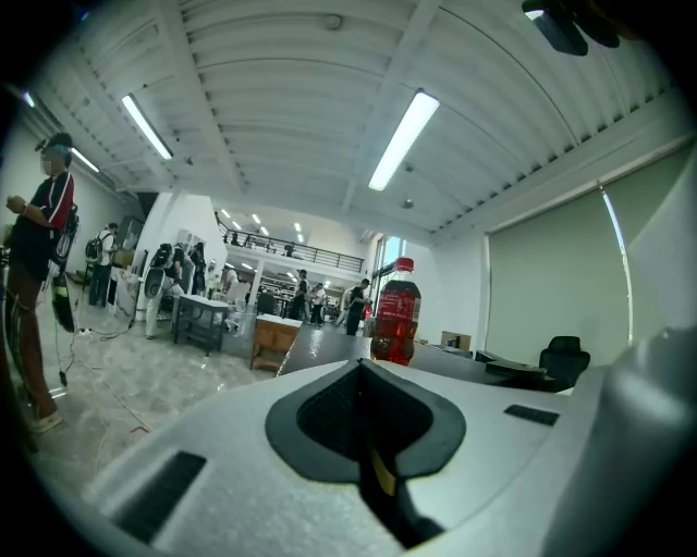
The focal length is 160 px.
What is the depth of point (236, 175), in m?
2.086
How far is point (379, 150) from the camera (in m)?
1.580
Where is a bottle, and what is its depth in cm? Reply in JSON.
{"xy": [395, 311], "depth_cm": 21.6}
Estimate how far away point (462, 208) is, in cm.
220.7
